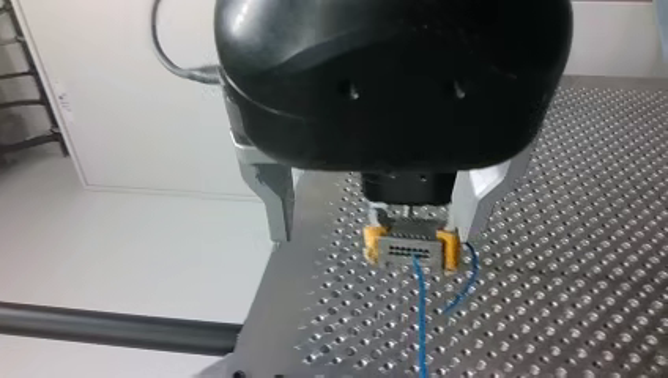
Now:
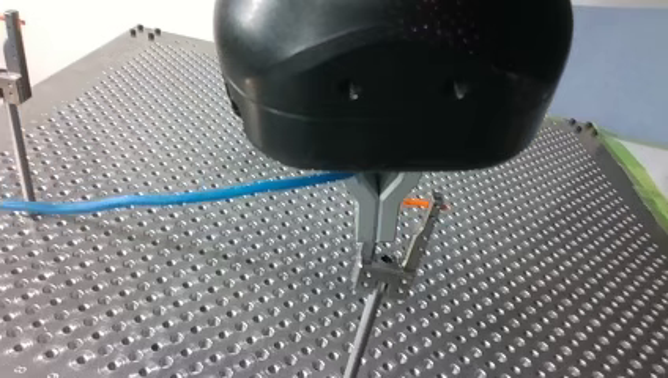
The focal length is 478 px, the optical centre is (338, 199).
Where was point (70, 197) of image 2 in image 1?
hidden
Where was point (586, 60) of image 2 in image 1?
out of view
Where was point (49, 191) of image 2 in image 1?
hidden
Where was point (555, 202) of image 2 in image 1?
out of view
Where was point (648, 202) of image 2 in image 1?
out of view
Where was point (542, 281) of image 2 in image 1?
out of view
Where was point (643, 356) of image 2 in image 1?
out of view
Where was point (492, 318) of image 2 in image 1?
out of view
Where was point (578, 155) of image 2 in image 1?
out of view
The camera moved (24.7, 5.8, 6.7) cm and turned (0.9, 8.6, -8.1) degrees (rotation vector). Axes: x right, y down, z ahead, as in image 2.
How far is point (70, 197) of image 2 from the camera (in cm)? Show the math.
Same point in image 1: hidden, so can't triangulate
Depth ≈ 43.5 cm
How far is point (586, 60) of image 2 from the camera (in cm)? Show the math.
Same point in image 1: out of view, so can't triangulate
Depth ≈ 109.1 cm
